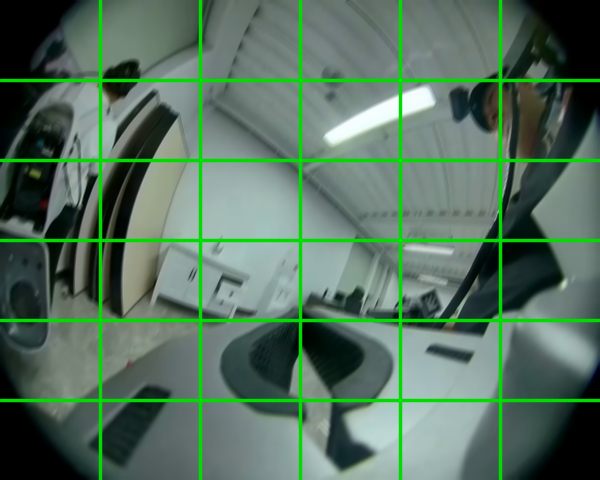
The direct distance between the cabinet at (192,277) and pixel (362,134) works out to 257cm.
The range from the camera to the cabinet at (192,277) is 134cm.
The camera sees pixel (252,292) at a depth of 222cm.
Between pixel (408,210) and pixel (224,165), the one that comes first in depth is pixel (224,165).
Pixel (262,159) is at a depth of 218cm.
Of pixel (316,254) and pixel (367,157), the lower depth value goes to pixel (367,157).
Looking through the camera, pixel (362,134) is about 139cm away.
